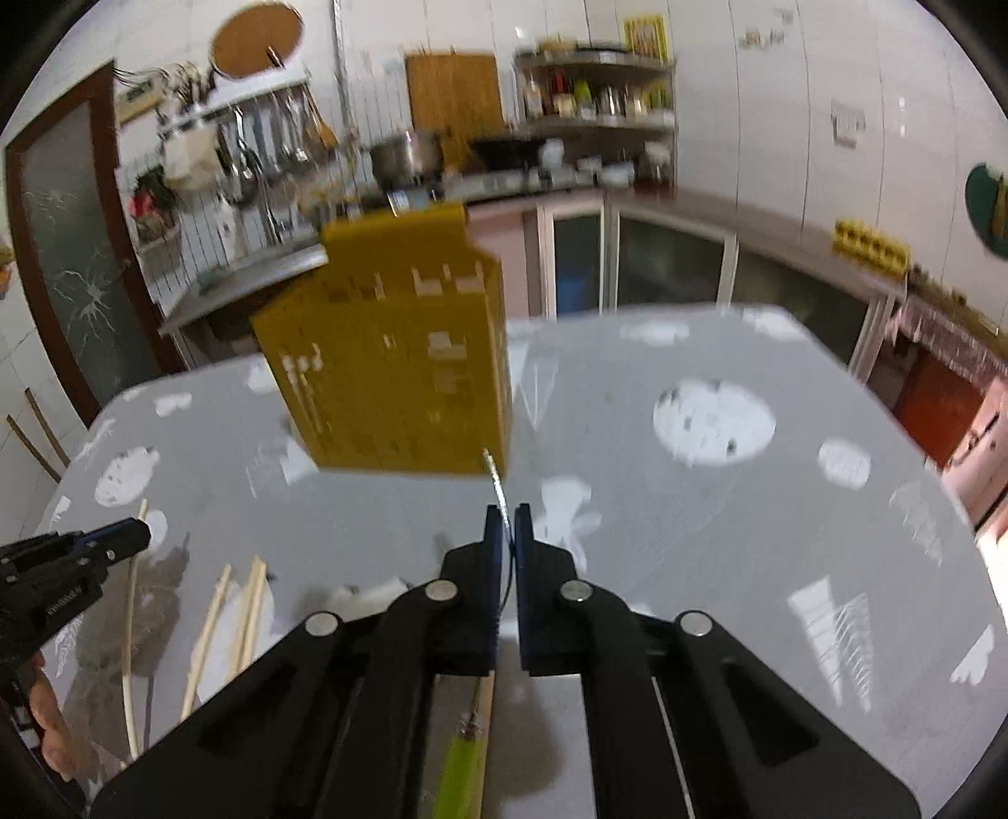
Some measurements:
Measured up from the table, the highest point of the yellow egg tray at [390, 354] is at 15.1 cm.
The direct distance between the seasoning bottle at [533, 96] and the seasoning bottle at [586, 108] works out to 25.8 cm.
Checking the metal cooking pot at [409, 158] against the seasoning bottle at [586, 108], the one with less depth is the metal cooking pot.
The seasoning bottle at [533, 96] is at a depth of 136.5 cm.
